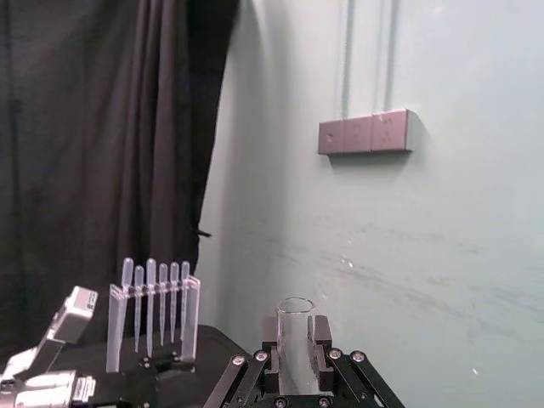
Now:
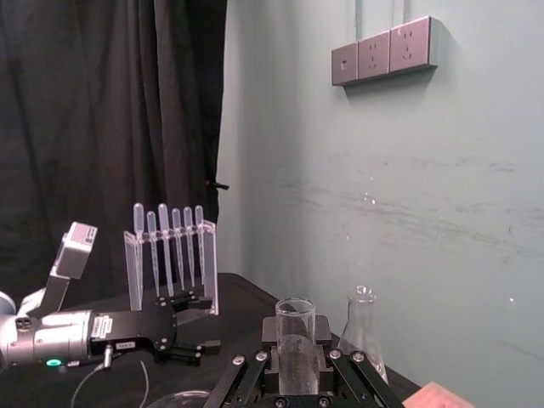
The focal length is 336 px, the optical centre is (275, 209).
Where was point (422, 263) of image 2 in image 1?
[394, 328]
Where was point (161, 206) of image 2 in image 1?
[150, 261]
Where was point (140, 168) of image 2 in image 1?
[126, 213]
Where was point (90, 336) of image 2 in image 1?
[72, 399]
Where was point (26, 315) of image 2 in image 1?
[13, 377]
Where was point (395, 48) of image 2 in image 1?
[377, 130]
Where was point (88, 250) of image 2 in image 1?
[89, 316]
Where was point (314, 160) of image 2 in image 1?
[297, 219]
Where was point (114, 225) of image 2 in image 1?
[91, 266]
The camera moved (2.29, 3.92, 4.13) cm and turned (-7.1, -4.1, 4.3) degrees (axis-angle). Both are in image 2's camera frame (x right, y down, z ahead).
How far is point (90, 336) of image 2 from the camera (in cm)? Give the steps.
In image 1: (72, 399)
Lens distortion: small
Without the rotation = (72, 399) rotated by (7.1, 4.1, -4.3) degrees = (126, 354)
Shift in x = 126 − 90 = 36 px
Pixels from centre = 126 − 275 = -149 px
Depth = (focal length × move right − pixels from centre × move ahead) / shift = (336 × 2.29 − (-149) × 4.13) / 36 = (769.44 − (-615.37)) / 36 = 1384.81 / 36 = 38.5 cm
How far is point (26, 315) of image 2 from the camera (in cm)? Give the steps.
In image 1: (13, 377)
Lens distortion: small
Without the rotation = (13, 377) rotated by (7.1, 4.1, -4.3) degrees = (72, 337)
Shift in x = 72 − 26 = 46 px
Pixels from centre = 72 − 275 = -203 px
Depth = (focal length × move right − pixels from centre × move ahead) / shift = (336 × 2.29 − (-203) × 4.13) / 46 = (769.44 − (-838.39)) / 46 = 1607.83 / 46 = 35.0 cm
